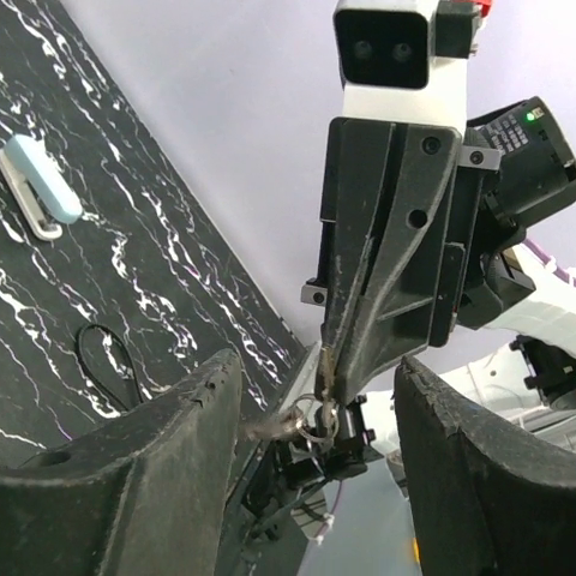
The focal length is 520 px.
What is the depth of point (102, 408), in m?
0.498
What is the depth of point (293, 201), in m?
0.839
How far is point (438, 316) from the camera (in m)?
0.247
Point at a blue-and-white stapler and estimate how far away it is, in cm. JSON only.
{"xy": [37, 185], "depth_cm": 51.4}
